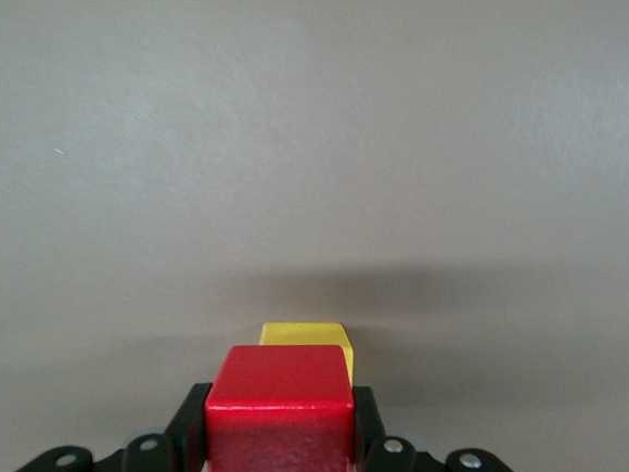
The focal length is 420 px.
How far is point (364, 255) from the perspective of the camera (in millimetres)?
260

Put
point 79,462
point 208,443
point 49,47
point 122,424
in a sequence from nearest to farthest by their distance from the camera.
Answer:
point 79,462 < point 208,443 < point 49,47 < point 122,424

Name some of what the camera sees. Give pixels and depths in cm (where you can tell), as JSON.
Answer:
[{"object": "red block", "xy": [280, 429], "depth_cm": 13.8}, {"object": "yellow cube", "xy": [305, 337]}]

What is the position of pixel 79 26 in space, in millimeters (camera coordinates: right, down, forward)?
(-132, -118, 236)

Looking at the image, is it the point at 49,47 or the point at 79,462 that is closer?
the point at 79,462

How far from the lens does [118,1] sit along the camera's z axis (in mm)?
237

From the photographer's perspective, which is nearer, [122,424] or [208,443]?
[208,443]

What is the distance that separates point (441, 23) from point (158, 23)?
6.43 inches

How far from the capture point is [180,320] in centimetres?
25.7

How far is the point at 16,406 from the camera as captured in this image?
10.05 inches

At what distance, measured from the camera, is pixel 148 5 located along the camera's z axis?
238mm

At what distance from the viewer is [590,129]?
262 mm

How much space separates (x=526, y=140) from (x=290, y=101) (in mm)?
146

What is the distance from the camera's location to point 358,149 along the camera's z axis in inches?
9.99

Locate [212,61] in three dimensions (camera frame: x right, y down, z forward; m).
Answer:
(-0.059, -0.100, 0.243)

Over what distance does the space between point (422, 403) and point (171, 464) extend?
20.5 cm

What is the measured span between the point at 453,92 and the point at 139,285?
222 mm

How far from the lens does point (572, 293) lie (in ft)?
0.89
